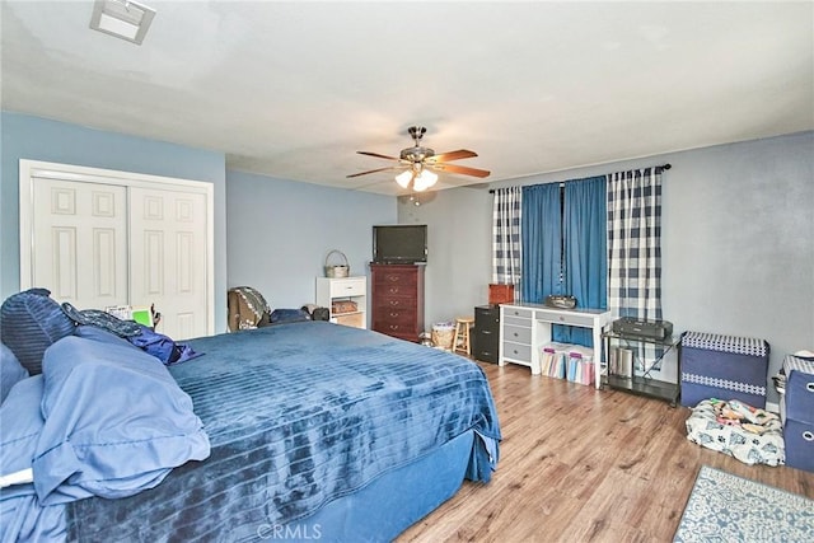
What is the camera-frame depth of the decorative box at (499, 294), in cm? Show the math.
Edges: (488, 294), (514, 294)
Real size across the view ≈ 36.0 cm
Apparent size = 514 - 488 = 26 px
Focal length ≈ 380 px
Distance = focal length * real size / apparent size = 380 * 36.0 / 26 = 526.2 cm
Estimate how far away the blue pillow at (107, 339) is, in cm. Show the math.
Edges: (74, 333), (139, 348)
Real size across the view ≈ 28.5 cm
Apparent size = sqrt((139 - 74)^2 + (348 - 333)^2) = 67 px
Distance = focal length * real size / apparent size = 380 * 28.5 / 67 = 161.6 cm
